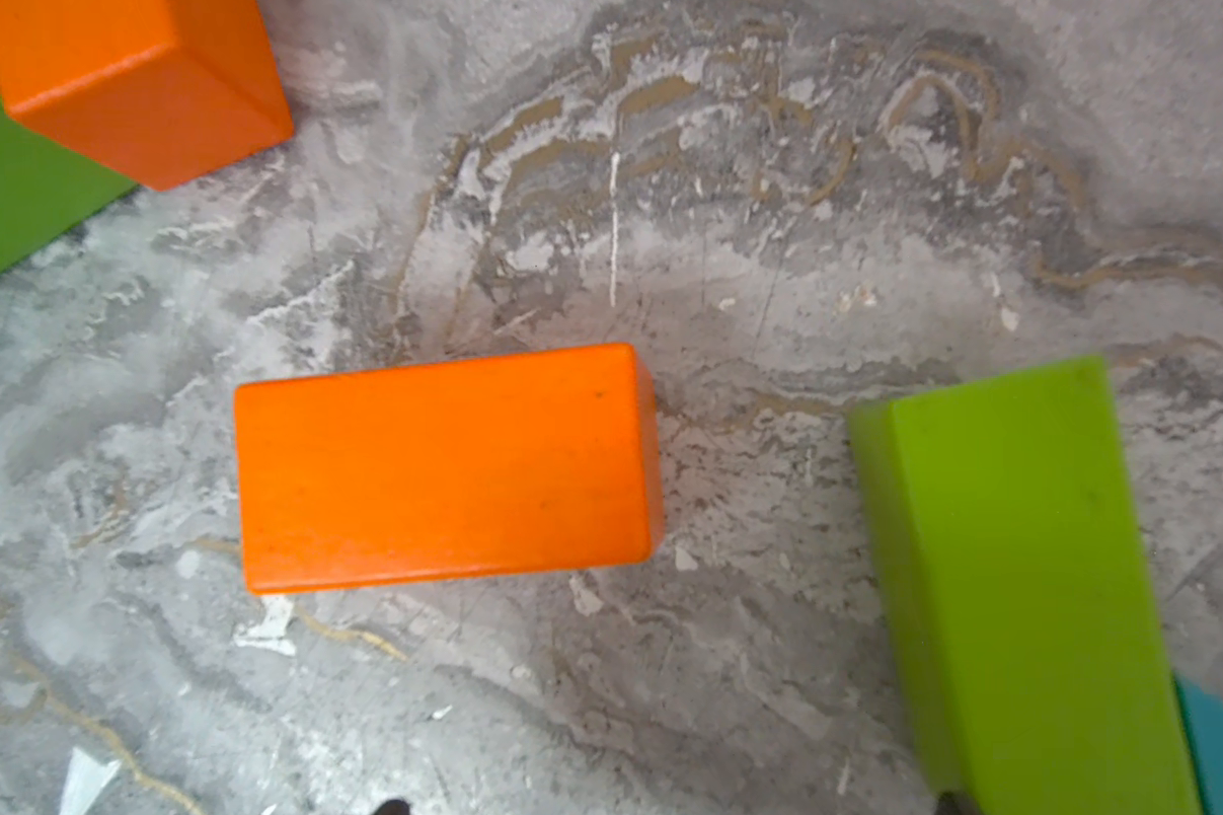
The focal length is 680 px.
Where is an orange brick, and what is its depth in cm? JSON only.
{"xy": [446, 466], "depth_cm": 9.9}
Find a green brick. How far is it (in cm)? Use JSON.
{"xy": [1023, 598], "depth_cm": 9.1}
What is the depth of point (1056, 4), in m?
0.121
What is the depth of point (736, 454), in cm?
12.3
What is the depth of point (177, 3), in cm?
10.3
